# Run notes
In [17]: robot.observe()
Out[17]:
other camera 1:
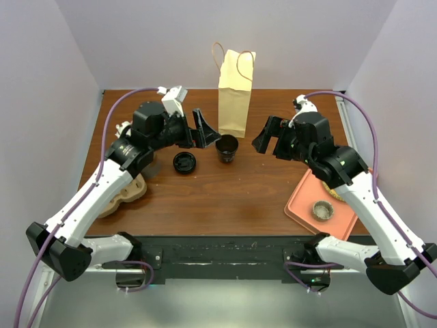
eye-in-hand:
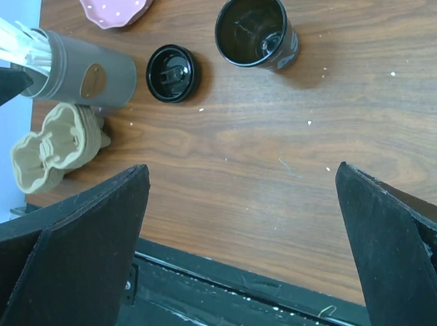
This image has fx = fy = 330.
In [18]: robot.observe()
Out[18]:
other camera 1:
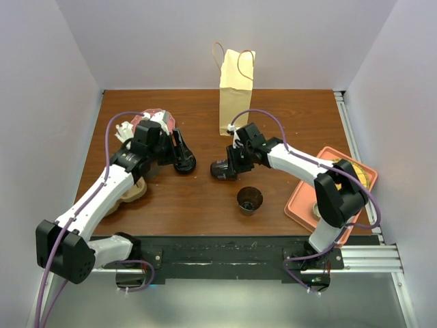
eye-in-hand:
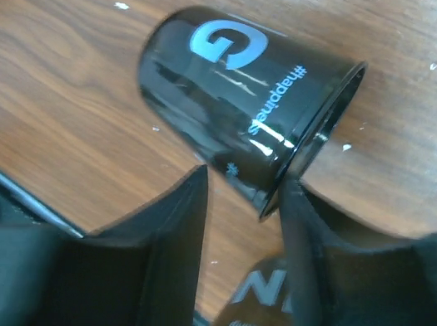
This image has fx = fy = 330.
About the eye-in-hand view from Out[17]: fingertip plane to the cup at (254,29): 29.7 cm
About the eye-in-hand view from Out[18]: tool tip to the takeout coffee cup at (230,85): 4.1 cm
